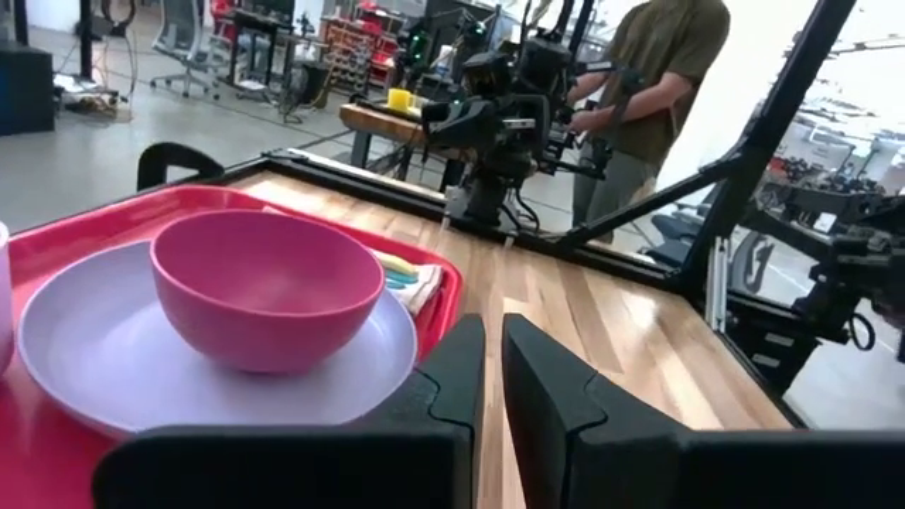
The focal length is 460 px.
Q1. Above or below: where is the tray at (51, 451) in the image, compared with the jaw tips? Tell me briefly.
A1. In the image, the tray at (51, 451) is below the jaw tips.

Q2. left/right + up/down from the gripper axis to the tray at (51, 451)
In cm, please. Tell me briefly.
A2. You'd move 22.4 cm left and 12.2 cm down.

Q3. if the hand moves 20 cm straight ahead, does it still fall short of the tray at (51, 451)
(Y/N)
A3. N.

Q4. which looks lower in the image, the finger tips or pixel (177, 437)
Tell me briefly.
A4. In the image, pixel (177, 437) appears lower than the finger tips.

